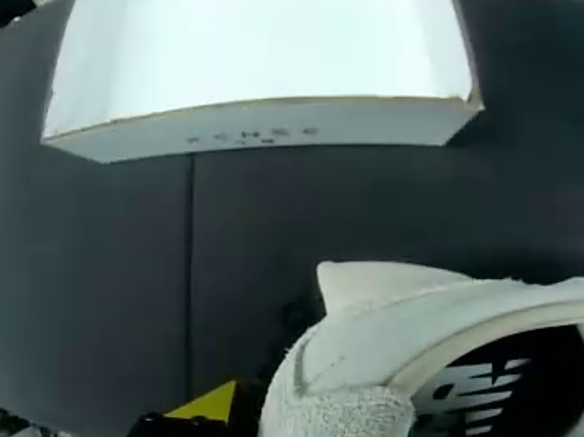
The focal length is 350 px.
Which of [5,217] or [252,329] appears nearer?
[252,329]

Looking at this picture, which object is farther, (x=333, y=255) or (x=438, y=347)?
(x=333, y=255)

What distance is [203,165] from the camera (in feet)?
1.131

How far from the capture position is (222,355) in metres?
0.328

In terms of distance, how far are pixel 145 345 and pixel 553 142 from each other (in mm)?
514

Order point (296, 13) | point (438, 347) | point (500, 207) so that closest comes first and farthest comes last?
1. point (438, 347)
2. point (500, 207)
3. point (296, 13)

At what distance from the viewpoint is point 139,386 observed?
335 millimetres

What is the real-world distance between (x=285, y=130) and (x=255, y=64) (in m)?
0.110

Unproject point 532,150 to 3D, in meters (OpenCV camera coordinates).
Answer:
(0.263, -0.081, 0.310)

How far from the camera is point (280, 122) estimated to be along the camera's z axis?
0.273 meters

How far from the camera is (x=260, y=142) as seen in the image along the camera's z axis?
320 mm

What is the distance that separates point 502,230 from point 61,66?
477 mm

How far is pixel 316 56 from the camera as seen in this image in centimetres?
34.1

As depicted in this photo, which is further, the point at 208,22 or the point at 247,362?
the point at 208,22

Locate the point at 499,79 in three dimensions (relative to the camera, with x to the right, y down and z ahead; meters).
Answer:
(0.234, -0.161, 0.320)

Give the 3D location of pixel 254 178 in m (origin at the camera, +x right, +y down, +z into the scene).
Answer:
(-0.037, -0.040, 0.338)

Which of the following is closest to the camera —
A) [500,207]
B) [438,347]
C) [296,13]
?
[438,347]

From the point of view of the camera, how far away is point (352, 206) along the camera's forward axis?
0.326 metres

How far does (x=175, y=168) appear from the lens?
348mm

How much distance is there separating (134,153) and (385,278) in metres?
0.305

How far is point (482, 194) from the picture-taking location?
313mm

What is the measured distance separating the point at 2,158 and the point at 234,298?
0.421 metres

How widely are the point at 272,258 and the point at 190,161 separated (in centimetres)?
13.2
